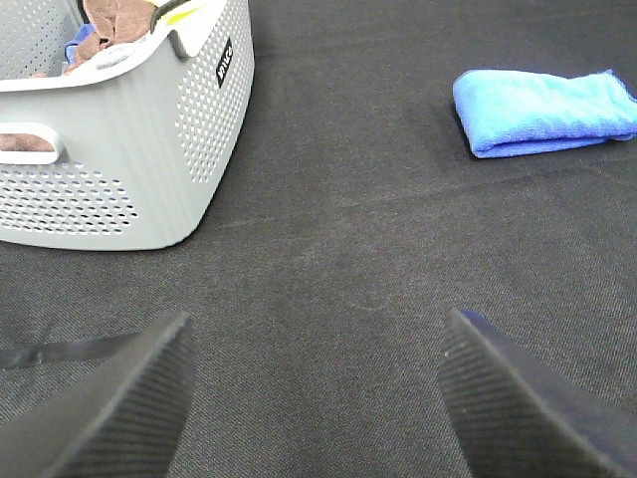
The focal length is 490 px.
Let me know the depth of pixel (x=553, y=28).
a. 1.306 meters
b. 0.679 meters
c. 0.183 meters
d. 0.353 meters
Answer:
b
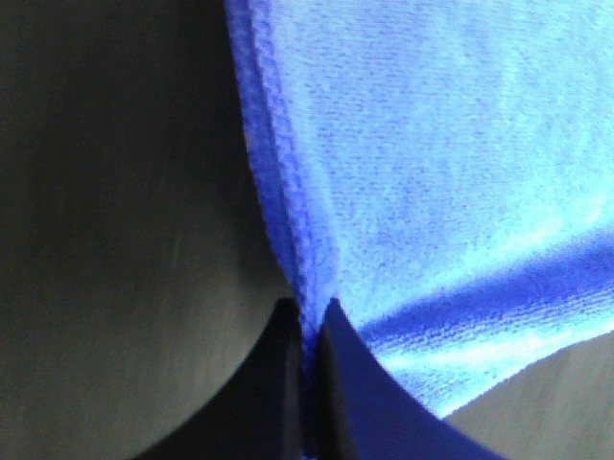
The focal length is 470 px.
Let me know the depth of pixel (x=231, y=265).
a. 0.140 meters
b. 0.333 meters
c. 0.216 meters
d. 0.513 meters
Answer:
a
